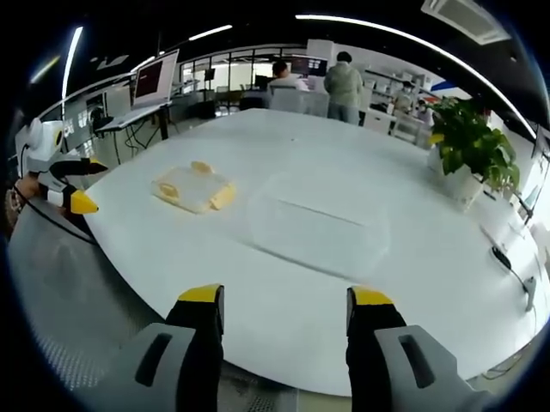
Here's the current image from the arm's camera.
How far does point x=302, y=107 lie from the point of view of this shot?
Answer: 132.8 cm
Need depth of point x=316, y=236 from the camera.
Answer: 26.1 cm
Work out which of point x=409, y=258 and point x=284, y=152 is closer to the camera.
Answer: point x=409, y=258
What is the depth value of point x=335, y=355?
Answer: 13.2 cm
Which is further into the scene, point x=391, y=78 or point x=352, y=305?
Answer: point x=391, y=78
